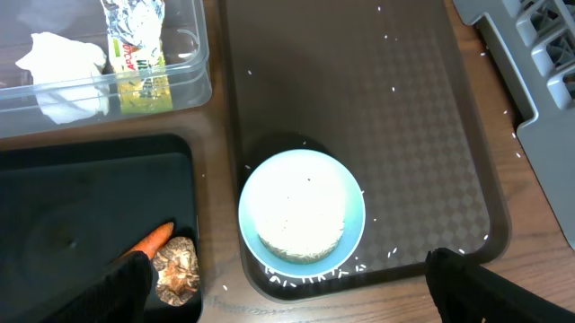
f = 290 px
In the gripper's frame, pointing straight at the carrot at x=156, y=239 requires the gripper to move down.
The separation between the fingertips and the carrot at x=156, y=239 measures 23.0 cm.
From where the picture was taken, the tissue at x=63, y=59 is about 31.5 cm away.
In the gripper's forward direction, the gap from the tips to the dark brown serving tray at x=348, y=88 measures 29.0 cm.
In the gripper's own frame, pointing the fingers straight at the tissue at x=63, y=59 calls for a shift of 24.7 cm left and 3.4 cm up.
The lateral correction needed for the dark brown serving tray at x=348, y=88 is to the right.
